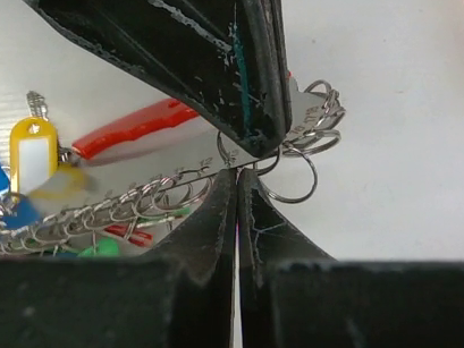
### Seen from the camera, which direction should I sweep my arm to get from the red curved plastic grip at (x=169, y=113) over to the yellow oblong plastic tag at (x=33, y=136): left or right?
left

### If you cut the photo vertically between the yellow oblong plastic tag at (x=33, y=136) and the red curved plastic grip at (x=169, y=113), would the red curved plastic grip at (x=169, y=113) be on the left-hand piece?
no

